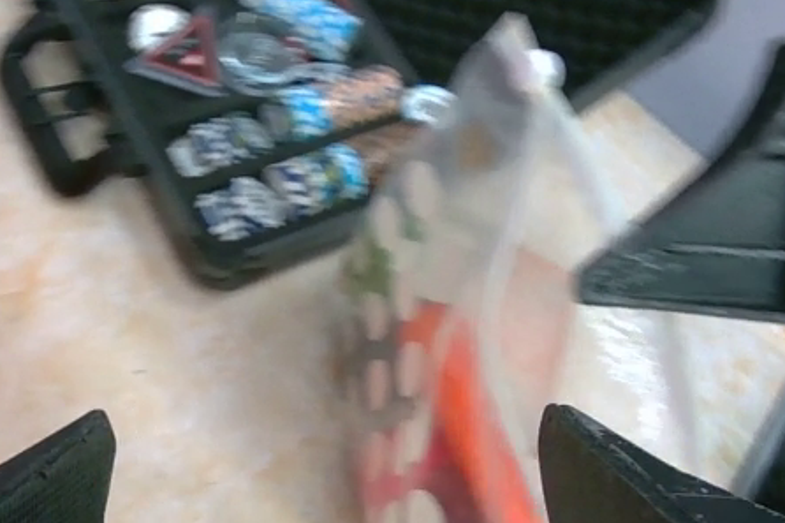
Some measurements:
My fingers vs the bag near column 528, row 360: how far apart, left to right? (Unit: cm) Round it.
9 cm right.
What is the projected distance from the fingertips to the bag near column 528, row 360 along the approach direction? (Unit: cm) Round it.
Around 12 cm.
